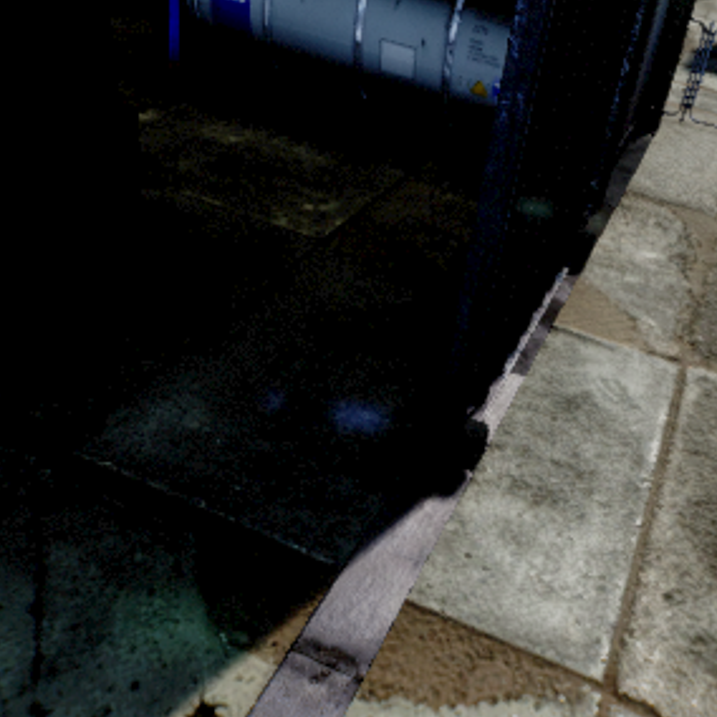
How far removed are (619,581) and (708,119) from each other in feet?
47.4

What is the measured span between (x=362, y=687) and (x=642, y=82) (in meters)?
11.1

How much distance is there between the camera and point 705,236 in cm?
1091

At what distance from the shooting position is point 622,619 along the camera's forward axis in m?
5.66

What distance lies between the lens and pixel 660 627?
5.63 m

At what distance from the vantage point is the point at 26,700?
198 inches

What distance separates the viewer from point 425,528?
20.2ft

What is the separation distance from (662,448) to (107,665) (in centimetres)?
479

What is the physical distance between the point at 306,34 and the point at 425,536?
9233 mm

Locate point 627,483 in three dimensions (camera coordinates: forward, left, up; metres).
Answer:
(6.76, -2.33, -1.05)

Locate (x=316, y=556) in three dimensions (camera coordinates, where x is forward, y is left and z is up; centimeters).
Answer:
(595, 25, -138)

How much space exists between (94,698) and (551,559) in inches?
124

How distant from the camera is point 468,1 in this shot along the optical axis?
11.2m

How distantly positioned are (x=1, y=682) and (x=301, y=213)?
254 inches

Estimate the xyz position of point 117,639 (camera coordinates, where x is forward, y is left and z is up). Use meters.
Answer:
(5.35, 1.43, -1.70)

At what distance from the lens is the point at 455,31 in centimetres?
1138

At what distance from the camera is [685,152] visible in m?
13.6

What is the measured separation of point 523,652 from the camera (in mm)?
5417
